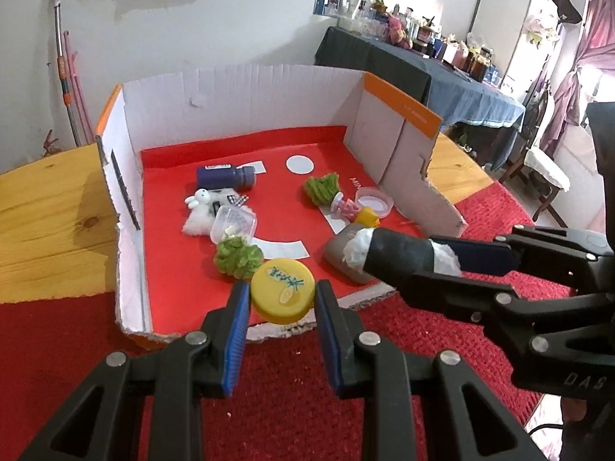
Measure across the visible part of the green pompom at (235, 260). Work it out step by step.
Real size ≈ 2.9 cm
Endpoints: (227, 276), (246, 241)
Apparent size = √((246 - 227)² + (276 - 241)²) = 40 px
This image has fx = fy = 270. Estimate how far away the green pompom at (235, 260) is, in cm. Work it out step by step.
Depth = focal length × real size / apparent size = 270 × 2.9 / 40 = 19.6 cm
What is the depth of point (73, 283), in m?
0.180
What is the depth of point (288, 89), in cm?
27.6
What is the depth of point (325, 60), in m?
1.160
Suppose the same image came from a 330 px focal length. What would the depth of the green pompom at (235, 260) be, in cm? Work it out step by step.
Depth = focal length × real size / apparent size = 330 × 2.9 / 40 = 23.9 cm
